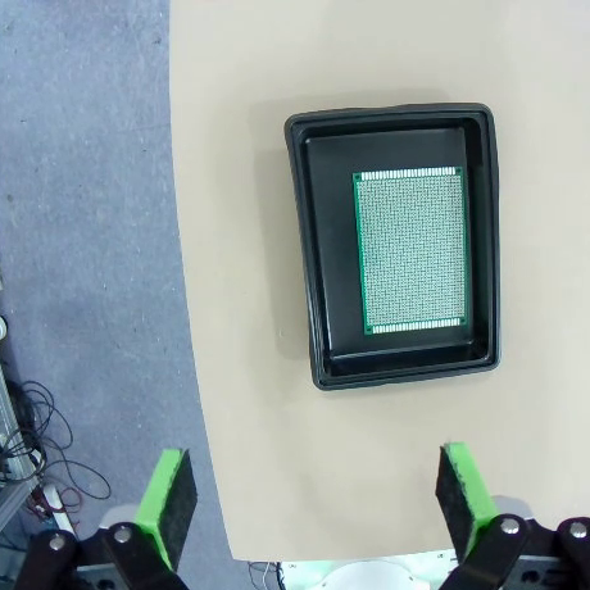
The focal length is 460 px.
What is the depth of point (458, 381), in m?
0.362
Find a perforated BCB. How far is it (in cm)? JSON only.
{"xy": [412, 250], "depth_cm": 32.9}
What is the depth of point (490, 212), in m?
0.294
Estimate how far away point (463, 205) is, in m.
0.319
